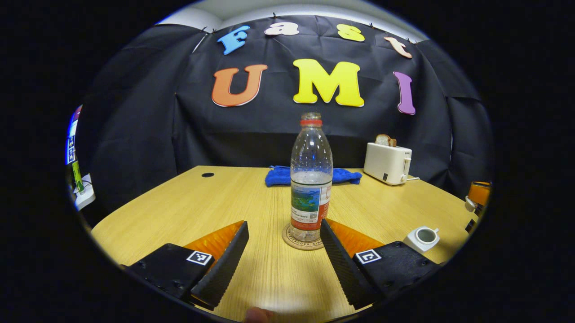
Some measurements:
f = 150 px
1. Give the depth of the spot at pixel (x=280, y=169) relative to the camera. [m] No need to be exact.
Approximately 0.54 meters
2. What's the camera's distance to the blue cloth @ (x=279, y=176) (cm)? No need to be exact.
Approximately 47 centimeters
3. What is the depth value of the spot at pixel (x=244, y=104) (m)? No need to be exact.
Approximately 0.56 meters
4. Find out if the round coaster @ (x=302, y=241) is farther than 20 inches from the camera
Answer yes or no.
No
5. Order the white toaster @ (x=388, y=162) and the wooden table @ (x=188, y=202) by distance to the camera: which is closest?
The wooden table
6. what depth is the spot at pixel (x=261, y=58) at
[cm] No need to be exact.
Approximately 53 centimeters
